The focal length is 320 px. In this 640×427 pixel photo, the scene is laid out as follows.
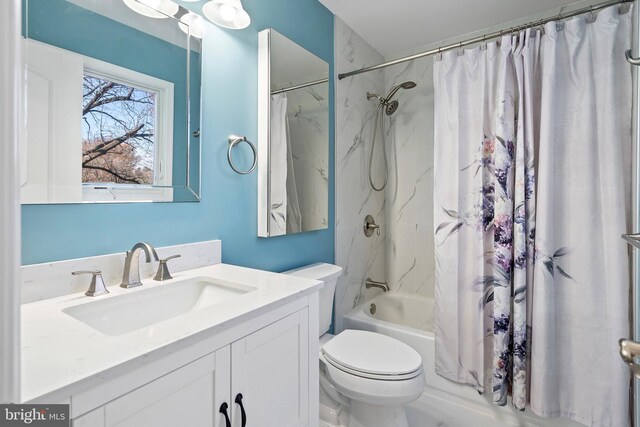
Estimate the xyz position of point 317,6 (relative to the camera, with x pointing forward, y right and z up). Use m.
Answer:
(1.95, -0.01, 1.24)

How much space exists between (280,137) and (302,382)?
1.10 meters

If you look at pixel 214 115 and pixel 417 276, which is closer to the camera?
pixel 214 115

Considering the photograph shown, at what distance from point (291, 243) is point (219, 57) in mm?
960

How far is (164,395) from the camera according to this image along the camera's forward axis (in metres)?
0.67

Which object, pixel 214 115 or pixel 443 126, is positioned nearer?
pixel 214 115

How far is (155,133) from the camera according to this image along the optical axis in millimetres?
1169

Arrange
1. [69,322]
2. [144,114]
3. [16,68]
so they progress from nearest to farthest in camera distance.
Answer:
1. [16,68]
2. [69,322]
3. [144,114]

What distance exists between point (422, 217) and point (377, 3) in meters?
1.50

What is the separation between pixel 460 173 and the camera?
1.82 metres

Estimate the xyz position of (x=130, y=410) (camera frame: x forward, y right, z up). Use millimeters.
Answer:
(610, -356, -370)

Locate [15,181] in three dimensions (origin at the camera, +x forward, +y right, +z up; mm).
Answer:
(371, -348, 37)

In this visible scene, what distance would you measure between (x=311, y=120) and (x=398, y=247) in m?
1.35

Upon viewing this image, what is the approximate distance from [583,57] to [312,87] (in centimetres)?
131

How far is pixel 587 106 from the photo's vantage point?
1.48m

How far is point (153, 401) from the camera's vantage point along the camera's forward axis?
646 millimetres

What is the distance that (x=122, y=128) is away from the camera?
1066 mm

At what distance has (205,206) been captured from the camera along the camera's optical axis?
1.32m

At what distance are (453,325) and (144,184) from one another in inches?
66.6

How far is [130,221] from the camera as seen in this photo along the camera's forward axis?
109 centimetres

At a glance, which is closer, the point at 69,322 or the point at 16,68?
the point at 16,68

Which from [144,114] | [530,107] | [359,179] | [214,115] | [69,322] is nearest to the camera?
[69,322]

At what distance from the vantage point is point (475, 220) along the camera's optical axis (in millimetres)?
1764
